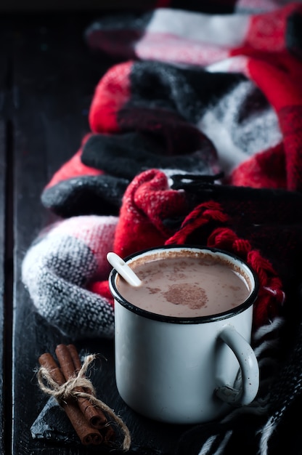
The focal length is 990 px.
The distance from the cinnamon stick at 71,405 to the hot chocolate in mug at 184,333 is 0.085 metres.
From the image, the width of the hot chocolate in mug at 184,333 is estimated at 0.075 metres.
Along the camera's viewing axis, the cinnamon stick at 71,405 is 0.566 metres out.
Looking through the camera, the bundle of cinnamon sticks at 75,395 is about 0.566 metres away.
The depth of the hot chocolate in mug at 184,333 is 0.531 metres.
